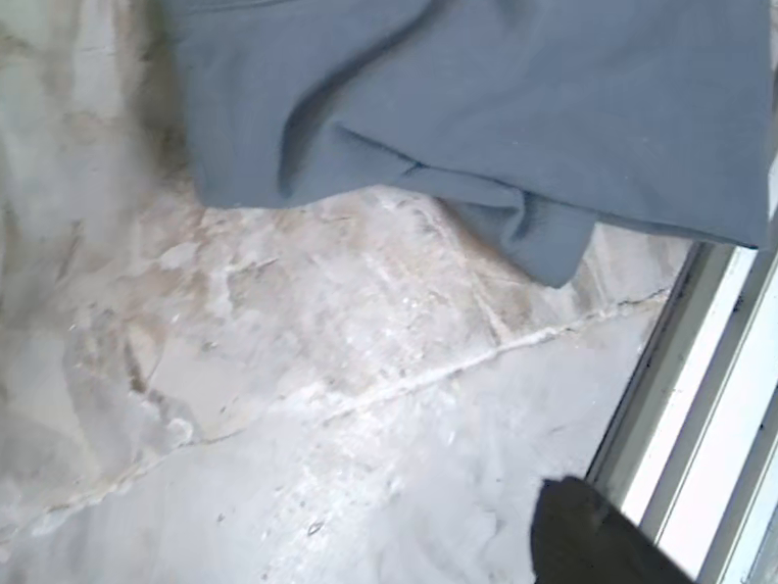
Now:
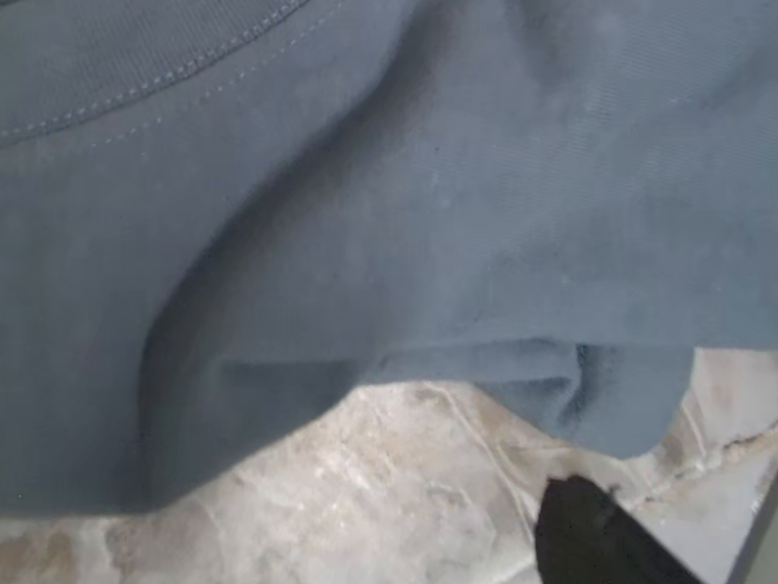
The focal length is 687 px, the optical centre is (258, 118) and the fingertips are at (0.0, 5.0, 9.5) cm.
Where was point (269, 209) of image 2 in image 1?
[357, 66]
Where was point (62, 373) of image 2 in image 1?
[244, 124]
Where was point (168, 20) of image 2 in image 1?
out of view
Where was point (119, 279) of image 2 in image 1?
[276, 84]
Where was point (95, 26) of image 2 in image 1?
out of view
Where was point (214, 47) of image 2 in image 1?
out of view
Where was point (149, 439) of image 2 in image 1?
[286, 168]
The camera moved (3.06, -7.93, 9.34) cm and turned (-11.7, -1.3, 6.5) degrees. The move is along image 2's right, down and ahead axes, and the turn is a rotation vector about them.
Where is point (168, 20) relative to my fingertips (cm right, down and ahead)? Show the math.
In image 1: out of view, so can't triangulate
Depth: about 13.2 cm
Right of the camera = (x - centre x) * depth / focal length = (168 - 258) * 13.2 / 687 = -1.7 cm
Down from the camera = (y - centre y) * depth / focal length = (20 - 118) * 13.2 / 687 = -1.9 cm
Offset = (right, down, depth) - fingertips = (-1.7, -1.9, 13.2) - (0.0, 5.0, 9.5) = (-1.7, -6.9, 3.7) cm
Between the fingers? no
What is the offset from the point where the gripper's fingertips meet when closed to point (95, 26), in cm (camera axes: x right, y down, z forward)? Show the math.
In image 1: out of view, so can't triangulate
Depth: about 13.3 cm
Right of the camera = (x - centre x) * depth / focal length = (95 - 258) * 13.3 / 687 = -3.2 cm
Down from the camera = (y - centre y) * depth / focal length = (26 - 118) * 13.3 / 687 = -1.8 cm
Offset = (right, down, depth) - fingertips = (-3.2, -1.8, 13.3) - (0.0, 5.0, 9.5) = (-3.2, -6.8, 3.8) cm
Between the fingers? no
